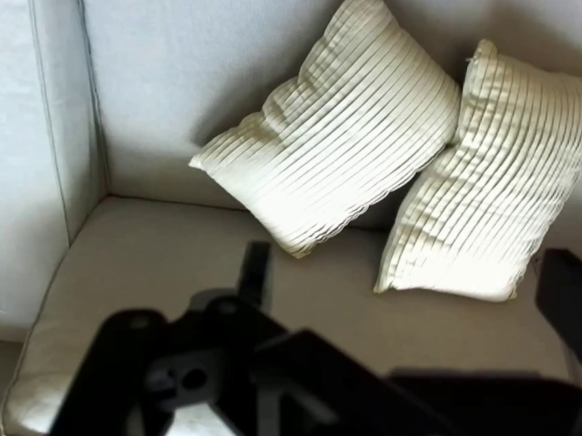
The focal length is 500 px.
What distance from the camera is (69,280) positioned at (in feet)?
2.826

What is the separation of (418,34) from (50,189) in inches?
26.01

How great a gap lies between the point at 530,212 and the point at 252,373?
0.785 metres

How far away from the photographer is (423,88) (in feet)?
2.366

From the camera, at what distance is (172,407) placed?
0.386 ft

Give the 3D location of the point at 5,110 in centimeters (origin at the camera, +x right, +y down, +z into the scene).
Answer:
(-44.3, -16.7, 78.6)

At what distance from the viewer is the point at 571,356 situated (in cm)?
89.9

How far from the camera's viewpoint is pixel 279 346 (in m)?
0.095

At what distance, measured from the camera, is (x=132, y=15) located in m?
0.786

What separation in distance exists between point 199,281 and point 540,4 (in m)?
0.709

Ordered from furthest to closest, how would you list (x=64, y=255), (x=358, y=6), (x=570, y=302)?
(x=64, y=255), (x=358, y=6), (x=570, y=302)

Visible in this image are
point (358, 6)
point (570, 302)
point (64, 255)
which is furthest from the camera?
point (64, 255)

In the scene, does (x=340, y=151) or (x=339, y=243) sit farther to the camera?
(x=339, y=243)

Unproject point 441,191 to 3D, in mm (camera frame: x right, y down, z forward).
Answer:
(238, -42, 779)

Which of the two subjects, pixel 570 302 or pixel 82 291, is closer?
pixel 570 302

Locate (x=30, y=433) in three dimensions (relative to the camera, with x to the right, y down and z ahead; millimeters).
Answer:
(-374, 312, 730)

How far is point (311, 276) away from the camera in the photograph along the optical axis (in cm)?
91.9

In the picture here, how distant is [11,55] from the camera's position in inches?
29.01

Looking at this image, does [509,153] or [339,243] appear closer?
[509,153]

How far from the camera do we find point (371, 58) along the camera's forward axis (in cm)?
70.2

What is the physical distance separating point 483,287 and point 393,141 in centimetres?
33.0

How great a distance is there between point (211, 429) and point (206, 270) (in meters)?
0.296

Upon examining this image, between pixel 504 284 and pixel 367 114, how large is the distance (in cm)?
41.0
